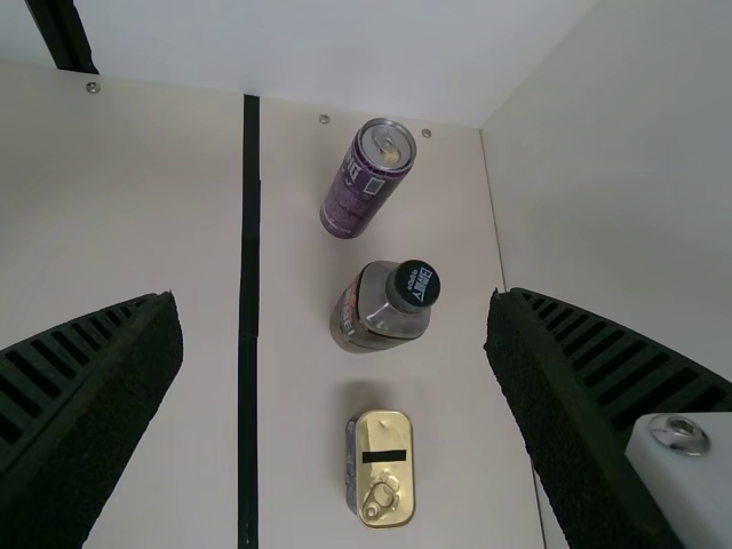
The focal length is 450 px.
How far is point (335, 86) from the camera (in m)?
0.537
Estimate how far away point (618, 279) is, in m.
0.415
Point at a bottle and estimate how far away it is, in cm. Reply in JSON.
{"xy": [382, 309], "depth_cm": 36.0}
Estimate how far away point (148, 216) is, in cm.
46.0
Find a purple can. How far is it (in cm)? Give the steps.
Position in the image: (380, 157)
Edges: (340, 165), (390, 192)
Size in the image = √((390 − 340)² + (192 − 165)²) = 57 px
True size ≈ 5.3 cm
Distance from the camera = focal length × true size / size in the image = 450 × 5.3 / 57 = 41.8 cm
